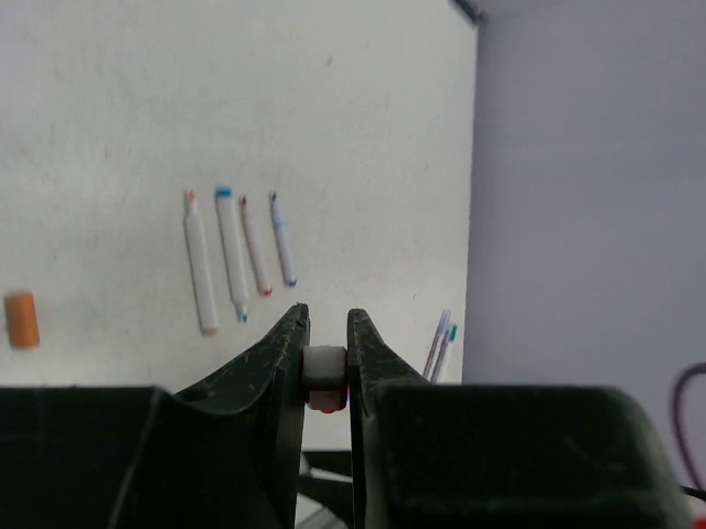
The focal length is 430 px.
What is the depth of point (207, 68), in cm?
31.9
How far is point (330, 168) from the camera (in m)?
0.440
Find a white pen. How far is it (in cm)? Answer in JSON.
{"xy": [224, 193], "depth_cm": 33.7}
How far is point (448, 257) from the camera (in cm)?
68.7
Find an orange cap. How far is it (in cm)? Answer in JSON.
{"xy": [23, 330], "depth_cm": 23.7}
